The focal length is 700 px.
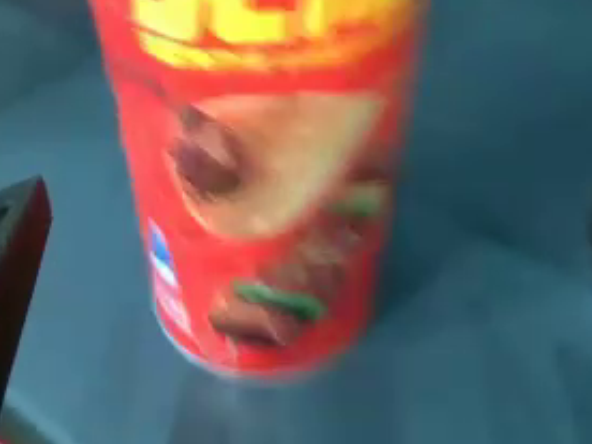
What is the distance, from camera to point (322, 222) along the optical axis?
158 millimetres

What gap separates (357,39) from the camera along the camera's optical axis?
0.125 m

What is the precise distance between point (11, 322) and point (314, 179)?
0.222 ft

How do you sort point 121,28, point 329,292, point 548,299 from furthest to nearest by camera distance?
1. point 548,299
2. point 329,292
3. point 121,28

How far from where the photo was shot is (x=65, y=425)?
0.610ft

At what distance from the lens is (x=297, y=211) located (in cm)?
15.2

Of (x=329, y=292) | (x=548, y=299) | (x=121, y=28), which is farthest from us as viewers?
(x=548, y=299)

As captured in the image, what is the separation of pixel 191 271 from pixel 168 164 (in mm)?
34

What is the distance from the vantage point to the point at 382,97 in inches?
5.54

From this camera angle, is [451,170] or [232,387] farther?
[451,170]

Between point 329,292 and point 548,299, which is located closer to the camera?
point 329,292

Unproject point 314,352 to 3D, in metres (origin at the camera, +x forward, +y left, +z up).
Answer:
(0.195, -0.005, -0.036)

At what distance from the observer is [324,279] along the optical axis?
0.568 ft

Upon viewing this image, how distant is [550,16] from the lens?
0.313 m

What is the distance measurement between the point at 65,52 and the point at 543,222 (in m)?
0.205

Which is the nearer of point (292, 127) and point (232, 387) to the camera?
point (292, 127)

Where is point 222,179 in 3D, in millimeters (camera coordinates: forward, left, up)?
(146, 16, 9)

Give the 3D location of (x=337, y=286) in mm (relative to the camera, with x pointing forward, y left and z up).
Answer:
(177, -10, -16)

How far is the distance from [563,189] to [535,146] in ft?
0.074

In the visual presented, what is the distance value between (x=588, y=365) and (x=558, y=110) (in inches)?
4.40

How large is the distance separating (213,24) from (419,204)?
0.448 feet

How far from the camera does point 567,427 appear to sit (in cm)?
18.5

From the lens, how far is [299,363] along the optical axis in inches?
7.73
